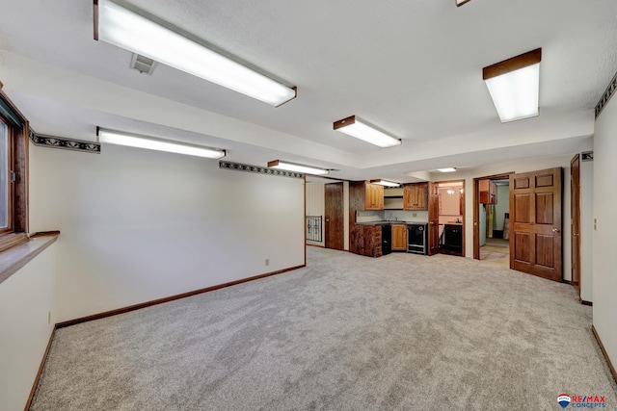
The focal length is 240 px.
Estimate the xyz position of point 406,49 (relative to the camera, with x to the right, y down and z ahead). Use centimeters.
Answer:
(66, -105, 159)

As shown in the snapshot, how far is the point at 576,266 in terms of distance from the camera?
390 centimetres

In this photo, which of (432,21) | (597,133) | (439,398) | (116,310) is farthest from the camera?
(116,310)

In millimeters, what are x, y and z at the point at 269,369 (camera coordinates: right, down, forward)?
(-336, 1409, 2023)

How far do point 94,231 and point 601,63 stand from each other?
5138 mm

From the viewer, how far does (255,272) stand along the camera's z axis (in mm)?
4598

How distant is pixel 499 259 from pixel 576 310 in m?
3.46

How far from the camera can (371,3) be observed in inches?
48.4

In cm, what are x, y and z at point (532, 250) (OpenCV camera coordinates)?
(448, 91, 471)

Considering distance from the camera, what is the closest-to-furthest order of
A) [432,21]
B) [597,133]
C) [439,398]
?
[432,21] < [439,398] < [597,133]

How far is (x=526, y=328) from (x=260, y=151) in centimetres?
385

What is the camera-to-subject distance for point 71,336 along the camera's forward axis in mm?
2520

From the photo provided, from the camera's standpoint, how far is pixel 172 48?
140 centimetres

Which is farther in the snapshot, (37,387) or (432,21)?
(37,387)

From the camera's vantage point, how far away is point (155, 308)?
3.23 meters

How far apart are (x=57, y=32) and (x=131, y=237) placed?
2.48 m

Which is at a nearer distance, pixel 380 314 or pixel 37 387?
pixel 37 387

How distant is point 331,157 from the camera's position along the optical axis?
4055 mm

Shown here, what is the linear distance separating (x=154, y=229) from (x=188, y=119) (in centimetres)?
185

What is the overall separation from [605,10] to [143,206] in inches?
178

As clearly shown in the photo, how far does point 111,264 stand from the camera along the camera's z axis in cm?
304

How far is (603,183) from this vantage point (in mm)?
2207
